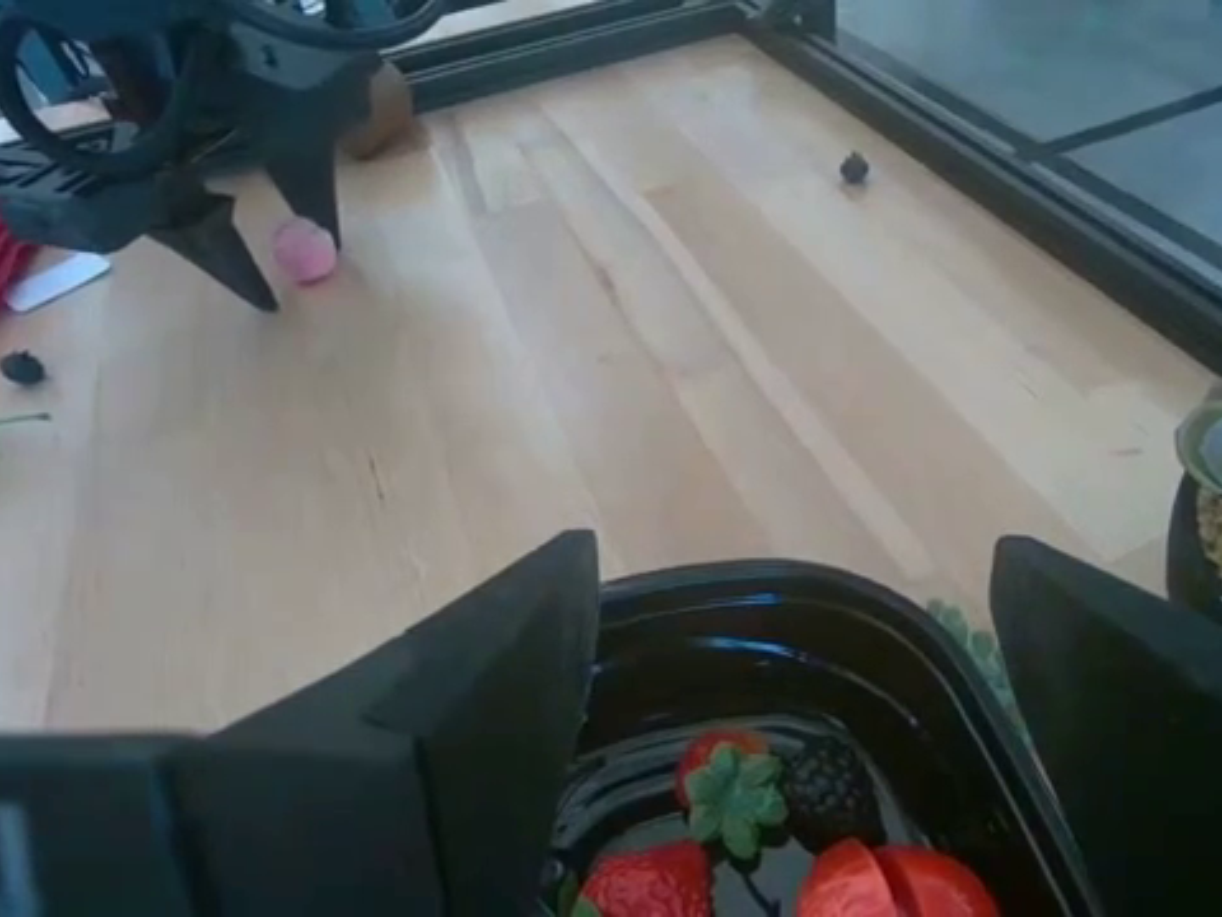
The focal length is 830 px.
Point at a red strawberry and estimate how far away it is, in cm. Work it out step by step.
Location: (650, 880)
Endpoints: (591, 878), (709, 878)
Size in pixels = 709 − 591 = 118 px
True size ≈ 2.8 cm
Distance from the camera = focal length × true size / size in pixels = 830 × 2.8 / 118 = 19.7 cm
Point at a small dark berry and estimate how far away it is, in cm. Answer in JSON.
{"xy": [21, 368], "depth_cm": 38.7}
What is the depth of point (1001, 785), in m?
0.181
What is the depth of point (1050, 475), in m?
0.299
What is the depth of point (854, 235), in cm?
41.8
